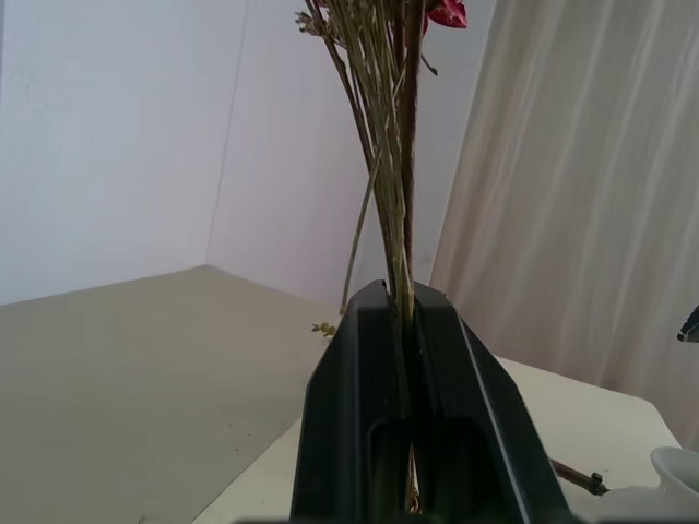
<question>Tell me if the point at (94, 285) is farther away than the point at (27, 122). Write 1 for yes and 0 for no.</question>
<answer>1</answer>
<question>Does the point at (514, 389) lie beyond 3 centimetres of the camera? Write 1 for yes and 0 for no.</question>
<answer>1</answer>
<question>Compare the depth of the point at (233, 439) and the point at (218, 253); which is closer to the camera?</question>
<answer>point at (233, 439)</answer>
